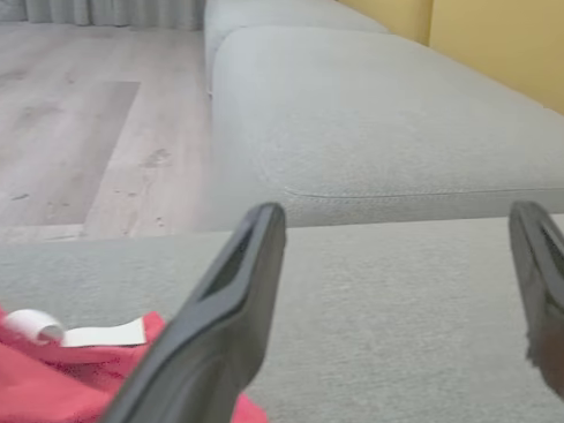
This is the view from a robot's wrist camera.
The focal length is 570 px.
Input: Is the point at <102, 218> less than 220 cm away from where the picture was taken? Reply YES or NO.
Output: YES
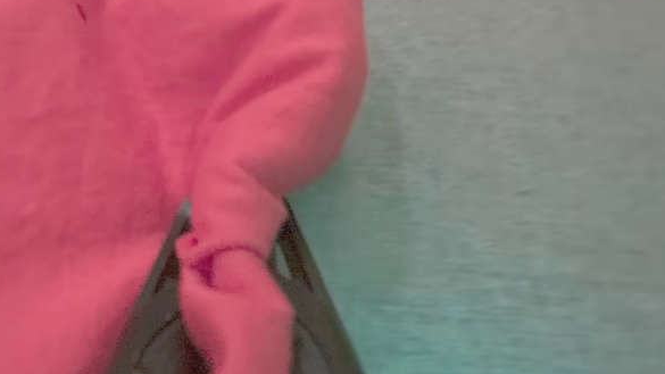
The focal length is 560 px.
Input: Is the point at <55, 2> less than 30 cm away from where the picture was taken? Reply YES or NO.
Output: YES
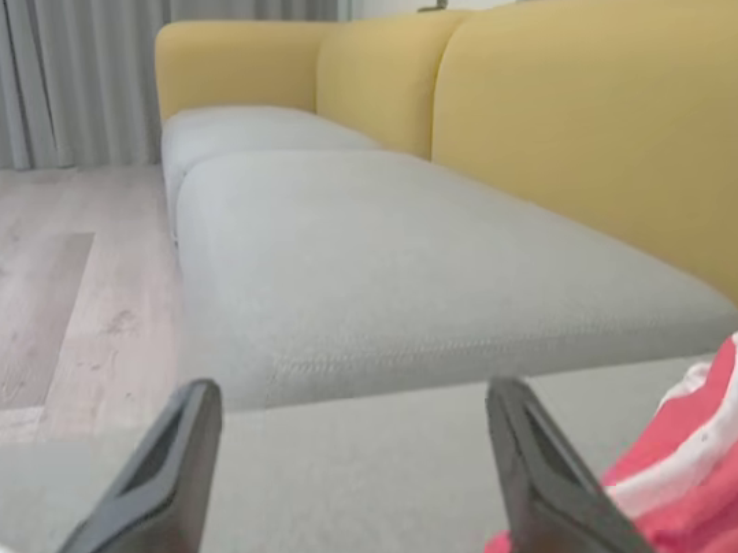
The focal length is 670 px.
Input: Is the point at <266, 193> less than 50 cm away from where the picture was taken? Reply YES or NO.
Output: NO
